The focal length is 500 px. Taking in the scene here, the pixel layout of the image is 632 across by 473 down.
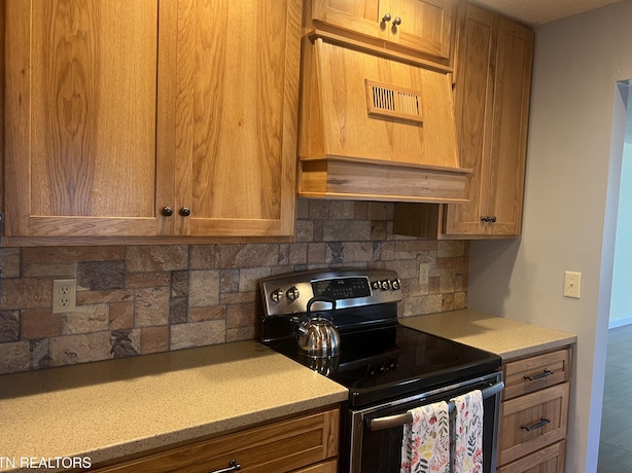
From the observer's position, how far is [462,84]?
218 centimetres

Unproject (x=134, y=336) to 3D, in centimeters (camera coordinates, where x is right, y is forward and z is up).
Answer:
(-64, 176, -35)

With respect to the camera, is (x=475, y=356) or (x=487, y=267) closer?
(x=475, y=356)

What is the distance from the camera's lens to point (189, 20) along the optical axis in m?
1.46

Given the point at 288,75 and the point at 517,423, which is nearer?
the point at 288,75

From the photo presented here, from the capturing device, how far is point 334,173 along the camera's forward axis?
1.63 m

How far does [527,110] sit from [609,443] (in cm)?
232

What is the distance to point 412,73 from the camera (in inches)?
75.6

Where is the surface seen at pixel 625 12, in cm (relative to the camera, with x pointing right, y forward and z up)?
(130, 211, 94)

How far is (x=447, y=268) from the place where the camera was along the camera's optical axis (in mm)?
2671

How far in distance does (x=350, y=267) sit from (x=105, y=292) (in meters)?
1.04

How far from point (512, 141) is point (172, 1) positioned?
1.69 m

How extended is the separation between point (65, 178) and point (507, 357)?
170 centimetres

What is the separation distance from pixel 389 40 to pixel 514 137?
2.97 ft

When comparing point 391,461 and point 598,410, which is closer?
point 391,461

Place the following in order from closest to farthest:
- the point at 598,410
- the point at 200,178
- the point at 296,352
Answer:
the point at 200,178, the point at 296,352, the point at 598,410

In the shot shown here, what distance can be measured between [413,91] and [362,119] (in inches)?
11.4

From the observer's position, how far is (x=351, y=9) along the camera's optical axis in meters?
1.78

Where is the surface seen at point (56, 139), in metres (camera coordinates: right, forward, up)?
(-0.66, 1.27, 0.25)

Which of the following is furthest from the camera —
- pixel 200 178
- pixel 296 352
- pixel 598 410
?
pixel 598 410

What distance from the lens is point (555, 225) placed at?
237 centimetres

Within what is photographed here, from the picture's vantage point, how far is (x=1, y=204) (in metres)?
1.21

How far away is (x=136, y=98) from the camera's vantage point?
1385mm
